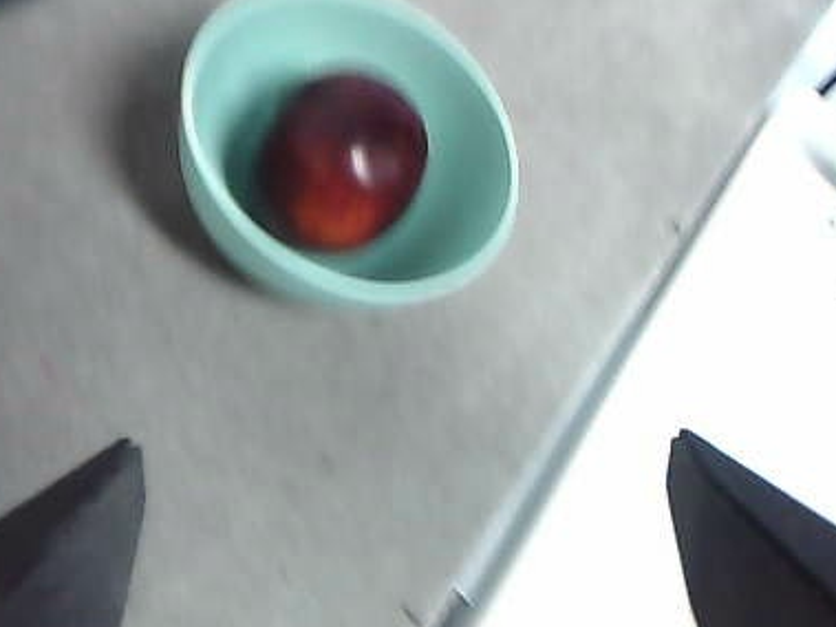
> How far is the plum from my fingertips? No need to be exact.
I'd put it at 9 inches.
